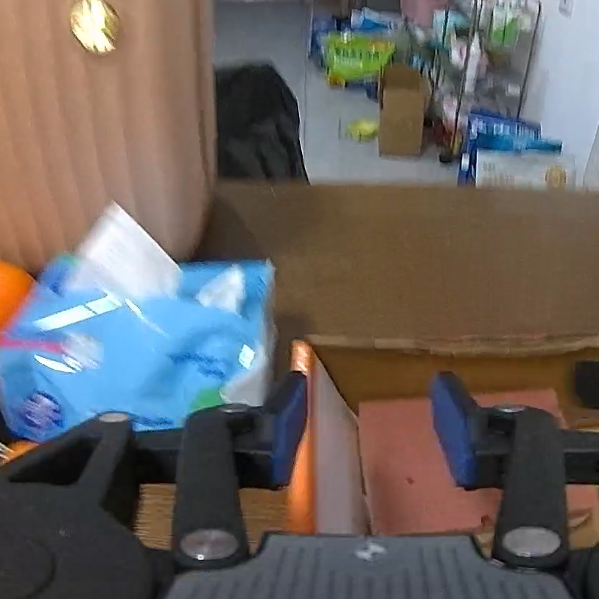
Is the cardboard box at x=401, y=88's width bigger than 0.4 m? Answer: No.
